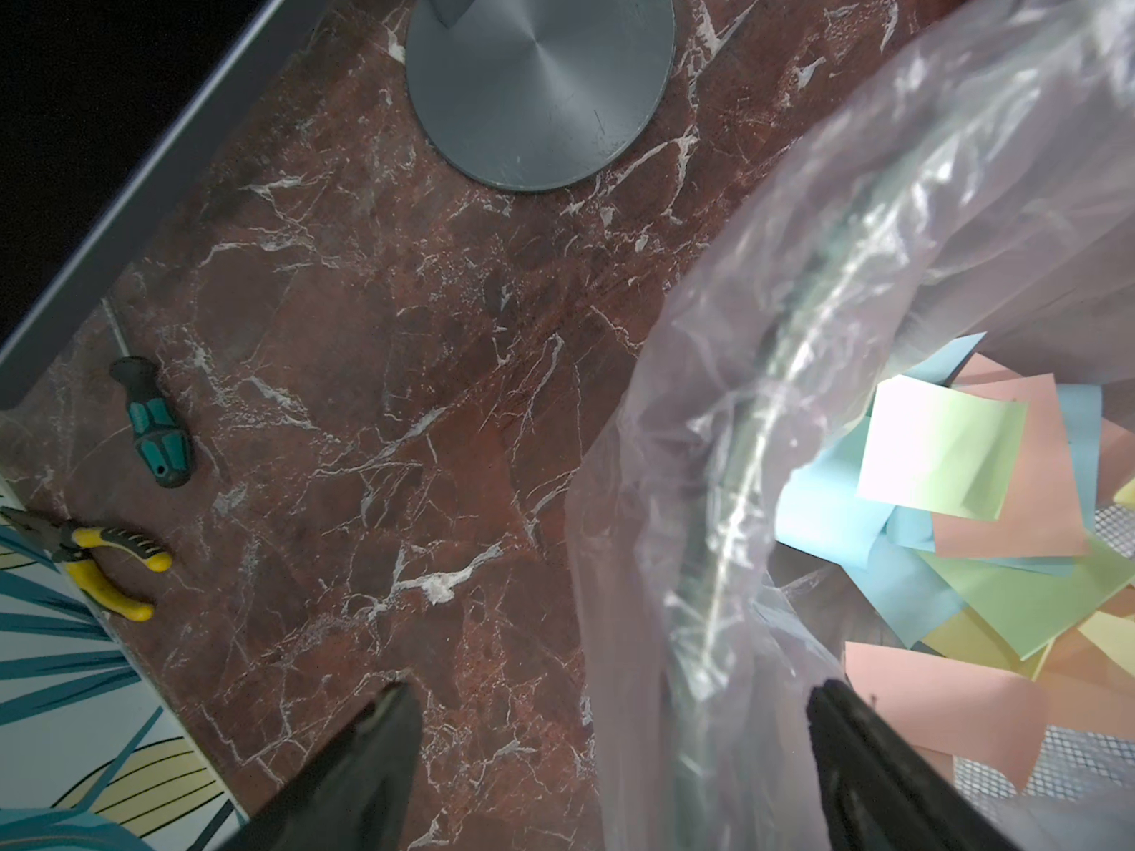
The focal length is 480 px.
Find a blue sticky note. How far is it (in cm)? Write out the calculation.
Position in the image: (831, 523)
Edge pixels: (811, 554), (865, 443)
Size in pixels = √((865 - 811)² + (554 - 443)²) = 123 px
Real size ≈ 5.9 cm
Distance = focal length × real size / size in pixels = 480 × 5.9 / 123 = 23.0 cm
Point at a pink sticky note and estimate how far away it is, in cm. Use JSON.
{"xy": [969, 711], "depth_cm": 20.4}
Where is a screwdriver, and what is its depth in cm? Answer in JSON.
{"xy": [163, 445], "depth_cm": 35.6}
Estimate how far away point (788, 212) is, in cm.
6.9
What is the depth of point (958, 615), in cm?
22.3
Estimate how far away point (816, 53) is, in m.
0.335
